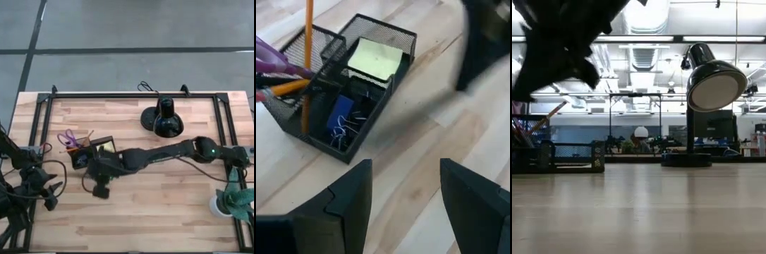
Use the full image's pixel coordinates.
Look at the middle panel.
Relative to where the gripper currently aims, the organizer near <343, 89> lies 0.067 m to the left and 0.002 m up.
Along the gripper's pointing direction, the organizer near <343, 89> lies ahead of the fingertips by 0.202 m.
